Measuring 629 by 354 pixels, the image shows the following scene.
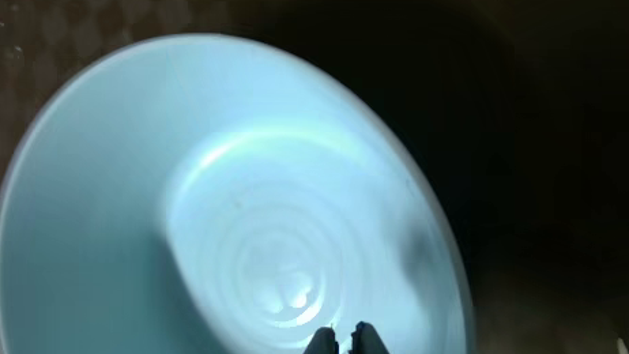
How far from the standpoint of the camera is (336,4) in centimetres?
13.0

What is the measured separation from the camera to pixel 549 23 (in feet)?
0.354

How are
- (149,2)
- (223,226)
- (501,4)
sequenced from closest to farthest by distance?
(501,4), (223,226), (149,2)

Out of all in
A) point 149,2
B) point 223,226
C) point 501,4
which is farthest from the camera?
point 149,2

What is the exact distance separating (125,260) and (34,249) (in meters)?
0.024

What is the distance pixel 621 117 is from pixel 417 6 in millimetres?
59

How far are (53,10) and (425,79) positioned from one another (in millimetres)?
143

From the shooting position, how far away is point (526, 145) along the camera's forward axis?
11.0cm

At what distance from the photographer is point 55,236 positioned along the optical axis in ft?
0.415

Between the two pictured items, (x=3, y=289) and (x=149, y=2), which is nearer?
(x=3, y=289)

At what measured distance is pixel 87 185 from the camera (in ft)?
0.418

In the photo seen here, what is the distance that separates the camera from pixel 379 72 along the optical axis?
125mm

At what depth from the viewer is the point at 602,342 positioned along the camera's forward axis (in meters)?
0.104

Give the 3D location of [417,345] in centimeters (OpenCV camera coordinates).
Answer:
(2.7, 4.4, 11.2)

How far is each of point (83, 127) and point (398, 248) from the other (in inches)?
3.53

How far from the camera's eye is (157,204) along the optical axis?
137 mm

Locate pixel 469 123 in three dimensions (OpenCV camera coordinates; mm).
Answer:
(41, -14, 116)

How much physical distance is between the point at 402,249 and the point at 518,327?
37 mm

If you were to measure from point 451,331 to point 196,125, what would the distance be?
8.7cm

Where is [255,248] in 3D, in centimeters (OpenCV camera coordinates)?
(-1.7, 2.1, 13.0)

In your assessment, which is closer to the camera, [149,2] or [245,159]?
[245,159]

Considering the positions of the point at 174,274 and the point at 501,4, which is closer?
the point at 501,4

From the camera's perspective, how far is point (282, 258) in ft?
0.417
